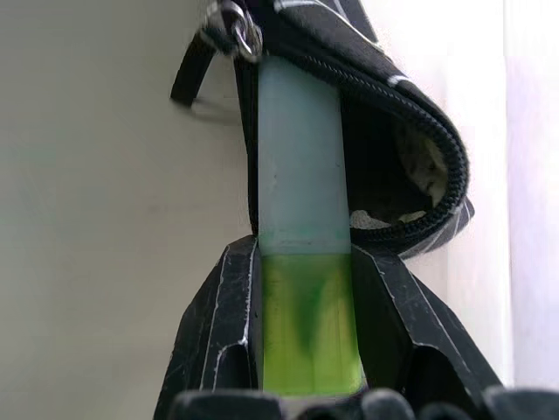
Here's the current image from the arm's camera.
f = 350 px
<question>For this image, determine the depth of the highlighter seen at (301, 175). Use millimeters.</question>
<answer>Looks like 91 millimeters.</answer>
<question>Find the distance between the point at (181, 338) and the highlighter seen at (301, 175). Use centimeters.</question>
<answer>5.0 centimeters or so.</answer>
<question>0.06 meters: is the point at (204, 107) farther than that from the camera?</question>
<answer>Yep</answer>
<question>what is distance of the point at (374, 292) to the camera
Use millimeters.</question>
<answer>Close to 74 millimeters.</answer>
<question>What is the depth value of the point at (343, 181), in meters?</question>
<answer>Maybe 0.093 meters.</answer>
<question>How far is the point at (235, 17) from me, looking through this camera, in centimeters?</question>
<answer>Somewhere near 8.6 centimeters.</answer>
